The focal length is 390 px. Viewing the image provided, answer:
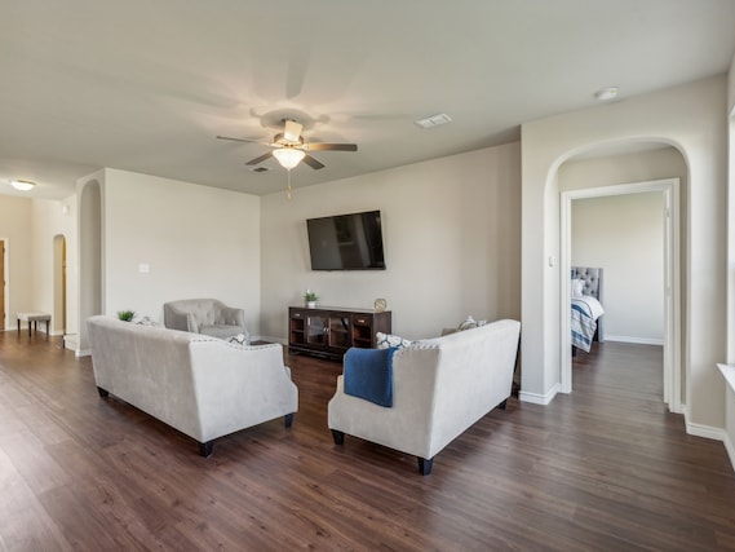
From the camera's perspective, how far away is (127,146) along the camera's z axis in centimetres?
437

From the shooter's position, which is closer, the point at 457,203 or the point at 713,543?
the point at 713,543

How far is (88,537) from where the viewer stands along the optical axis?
1.83 meters

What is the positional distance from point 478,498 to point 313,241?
4652mm

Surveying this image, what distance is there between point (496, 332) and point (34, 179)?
699cm

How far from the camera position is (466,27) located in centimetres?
232

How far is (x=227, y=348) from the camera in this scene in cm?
269

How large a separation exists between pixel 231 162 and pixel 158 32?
2761 mm

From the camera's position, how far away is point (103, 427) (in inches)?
123

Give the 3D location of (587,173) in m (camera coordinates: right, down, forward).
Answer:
(2.29, -1.07, 4.10)

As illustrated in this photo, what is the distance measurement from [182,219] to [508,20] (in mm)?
5422

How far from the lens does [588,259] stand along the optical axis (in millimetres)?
7245

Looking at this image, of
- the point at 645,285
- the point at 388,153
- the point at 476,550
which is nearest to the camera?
the point at 476,550

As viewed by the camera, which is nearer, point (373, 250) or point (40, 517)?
point (40, 517)

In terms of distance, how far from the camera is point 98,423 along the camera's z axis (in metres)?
3.21

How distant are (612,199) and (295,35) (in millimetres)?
6542

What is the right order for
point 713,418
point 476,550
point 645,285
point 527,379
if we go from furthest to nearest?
1. point 645,285
2. point 527,379
3. point 713,418
4. point 476,550

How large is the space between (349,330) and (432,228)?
5.82 feet

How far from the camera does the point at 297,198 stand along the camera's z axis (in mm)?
6615

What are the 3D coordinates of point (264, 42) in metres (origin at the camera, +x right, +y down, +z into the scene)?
(-0.65, -1.46, 2.42)

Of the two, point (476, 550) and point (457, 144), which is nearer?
point (476, 550)

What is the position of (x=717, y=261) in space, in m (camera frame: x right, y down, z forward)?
(2.58, -0.11, 2.90)

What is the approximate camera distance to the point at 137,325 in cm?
322
